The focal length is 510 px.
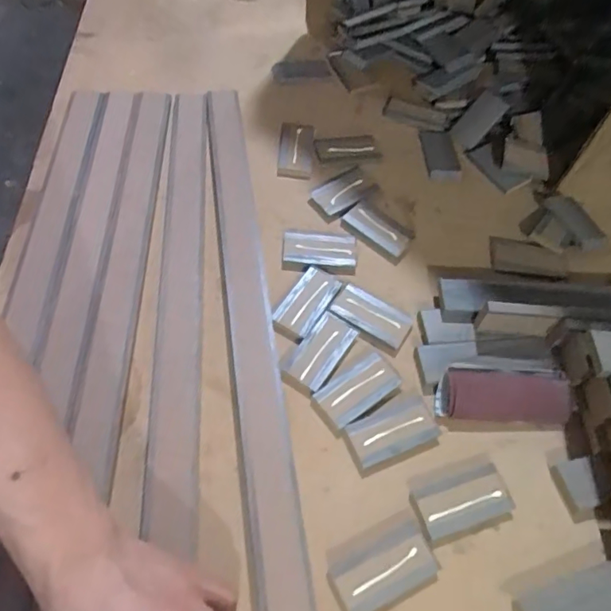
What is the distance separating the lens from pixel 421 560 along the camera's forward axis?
1.319ft

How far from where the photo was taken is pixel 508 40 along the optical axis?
71.2 cm

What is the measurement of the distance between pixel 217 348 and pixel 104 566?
21.8cm

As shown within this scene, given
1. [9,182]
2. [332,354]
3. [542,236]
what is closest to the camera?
[332,354]

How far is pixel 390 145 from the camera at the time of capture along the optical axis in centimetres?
67.0

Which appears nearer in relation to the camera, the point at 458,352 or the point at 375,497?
the point at 375,497

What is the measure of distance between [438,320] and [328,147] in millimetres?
264

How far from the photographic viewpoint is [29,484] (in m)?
0.296

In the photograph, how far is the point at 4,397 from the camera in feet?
0.944

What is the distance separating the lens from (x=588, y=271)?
0.570 m

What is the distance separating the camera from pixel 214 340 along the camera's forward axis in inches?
19.47

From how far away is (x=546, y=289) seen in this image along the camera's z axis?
531 mm

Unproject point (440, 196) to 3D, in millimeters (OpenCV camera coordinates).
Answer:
(161, -131, 614)

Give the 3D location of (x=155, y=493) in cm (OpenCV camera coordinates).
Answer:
(-11.8, 14.8, 40.3)

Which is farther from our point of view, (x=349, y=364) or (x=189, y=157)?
(x=189, y=157)

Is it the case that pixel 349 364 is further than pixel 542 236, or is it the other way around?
pixel 542 236

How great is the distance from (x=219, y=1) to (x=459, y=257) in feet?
1.894

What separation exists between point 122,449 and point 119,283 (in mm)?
166

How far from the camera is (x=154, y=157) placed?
61.3 centimetres

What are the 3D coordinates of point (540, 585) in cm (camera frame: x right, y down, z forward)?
(18.5, 22.0, 40.4)

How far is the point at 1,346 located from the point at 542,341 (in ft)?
1.494

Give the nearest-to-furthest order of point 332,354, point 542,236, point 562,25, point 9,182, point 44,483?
point 44,483 → point 332,354 → point 542,236 → point 562,25 → point 9,182

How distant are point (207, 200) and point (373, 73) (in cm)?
30.1
